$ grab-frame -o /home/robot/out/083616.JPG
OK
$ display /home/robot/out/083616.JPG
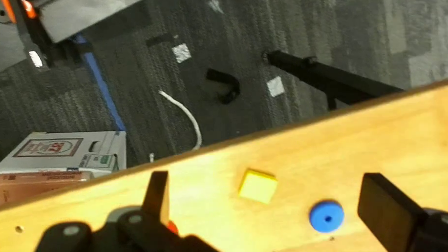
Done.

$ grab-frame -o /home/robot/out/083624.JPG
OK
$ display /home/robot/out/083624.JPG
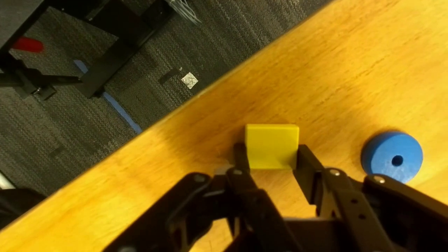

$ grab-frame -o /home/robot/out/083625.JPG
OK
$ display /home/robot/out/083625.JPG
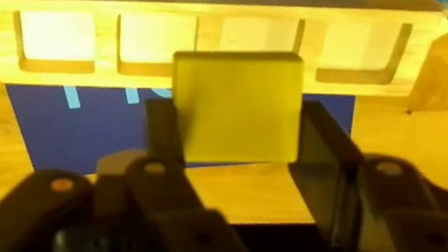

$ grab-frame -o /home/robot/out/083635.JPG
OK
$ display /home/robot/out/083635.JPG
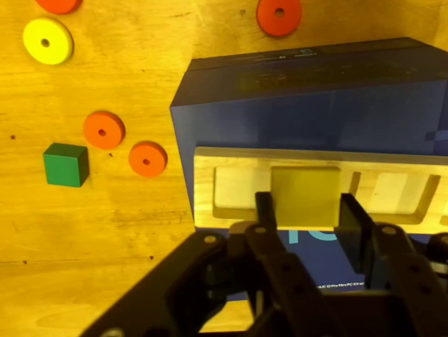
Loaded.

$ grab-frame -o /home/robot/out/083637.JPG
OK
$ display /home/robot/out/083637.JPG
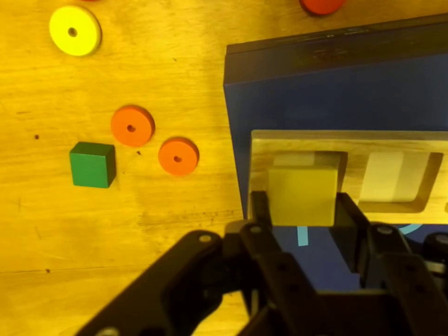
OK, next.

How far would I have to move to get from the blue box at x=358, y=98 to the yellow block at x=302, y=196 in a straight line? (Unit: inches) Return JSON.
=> {"answer_in": 2.5}
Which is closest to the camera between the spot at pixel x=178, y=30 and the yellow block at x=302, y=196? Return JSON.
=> {"answer": "yellow block at x=302, y=196"}
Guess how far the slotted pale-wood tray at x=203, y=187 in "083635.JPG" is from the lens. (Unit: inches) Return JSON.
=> {"answer_in": 8.3}
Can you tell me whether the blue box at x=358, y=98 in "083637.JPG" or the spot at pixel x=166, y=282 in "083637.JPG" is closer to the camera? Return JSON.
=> {"answer": "spot at pixel x=166, y=282 in \"083637.JPG\""}
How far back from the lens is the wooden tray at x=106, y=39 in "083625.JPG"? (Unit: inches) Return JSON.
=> {"answer_in": 11.9}
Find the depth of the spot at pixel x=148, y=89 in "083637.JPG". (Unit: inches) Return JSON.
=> {"answer_in": 11.7}
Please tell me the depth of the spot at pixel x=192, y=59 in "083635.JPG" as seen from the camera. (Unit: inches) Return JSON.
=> {"answer_in": 12.0}
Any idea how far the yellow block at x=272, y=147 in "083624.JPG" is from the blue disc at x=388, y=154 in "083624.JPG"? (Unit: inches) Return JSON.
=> {"answer_in": 3.1}
